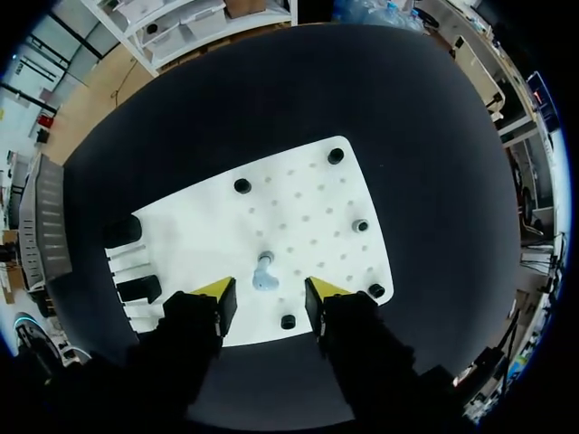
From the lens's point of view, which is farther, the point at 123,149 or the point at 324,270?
the point at 123,149

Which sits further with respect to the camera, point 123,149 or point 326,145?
point 123,149

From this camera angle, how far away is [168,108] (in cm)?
17.5

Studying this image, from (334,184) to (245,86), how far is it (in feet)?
0.453

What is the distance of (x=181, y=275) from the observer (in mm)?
155

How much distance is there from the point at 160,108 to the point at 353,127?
221 mm

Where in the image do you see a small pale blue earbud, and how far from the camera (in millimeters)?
(264,274), 122 millimeters

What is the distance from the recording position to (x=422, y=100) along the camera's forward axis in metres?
0.158

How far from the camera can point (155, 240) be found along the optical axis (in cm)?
15.9

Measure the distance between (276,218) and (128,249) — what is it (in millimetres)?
166

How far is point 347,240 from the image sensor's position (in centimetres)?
14.9

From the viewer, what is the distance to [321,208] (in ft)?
0.499

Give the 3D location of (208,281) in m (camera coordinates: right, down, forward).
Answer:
(-0.061, 0.063, 0.154)

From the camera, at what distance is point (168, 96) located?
0.177 meters

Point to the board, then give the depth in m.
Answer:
(298,203), 0.153 m

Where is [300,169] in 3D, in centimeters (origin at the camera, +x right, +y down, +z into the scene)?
(1.9, -3.4, 15.5)

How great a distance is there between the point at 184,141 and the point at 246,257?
0.430ft

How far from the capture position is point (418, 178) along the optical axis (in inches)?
6.06
